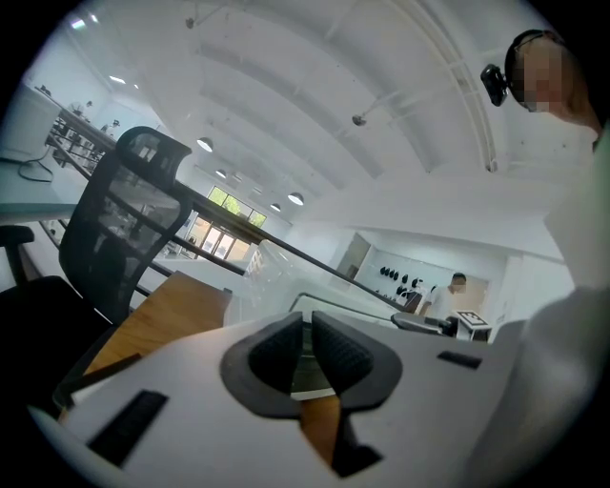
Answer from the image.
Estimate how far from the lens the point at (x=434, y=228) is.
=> The point at (x=434, y=228) lies at roughly 173 centimetres from the camera.
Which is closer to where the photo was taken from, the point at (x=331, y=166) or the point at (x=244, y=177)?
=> Depth-wise, of the point at (x=331, y=166) and the point at (x=244, y=177), the nearer is the point at (x=331, y=166).
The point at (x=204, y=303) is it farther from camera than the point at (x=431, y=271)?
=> No.
